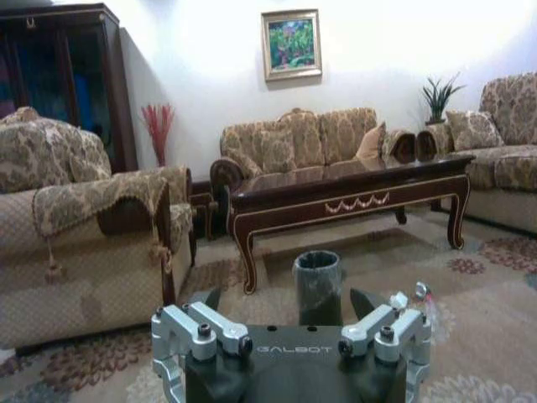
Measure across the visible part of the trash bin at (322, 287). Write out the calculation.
Actual size ≈ 21.1 cm
Edge pixels: (296, 288), (341, 287)
Size in the image = √((341 − 296)² + (288 − 287)²) = 45 px
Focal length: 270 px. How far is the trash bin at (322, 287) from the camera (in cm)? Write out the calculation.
Depth = focal length × actual size ÷ size in the image = 270 × 21.1 ÷ 45 = 126.6 cm
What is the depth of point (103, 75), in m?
3.035
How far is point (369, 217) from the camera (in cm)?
285.8
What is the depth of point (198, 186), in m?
2.837
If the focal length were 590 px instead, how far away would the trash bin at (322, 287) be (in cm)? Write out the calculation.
Depth = focal length × actual size ÷ size in the image = 590 × 21.1 ÷ 45 = 276.6 cm
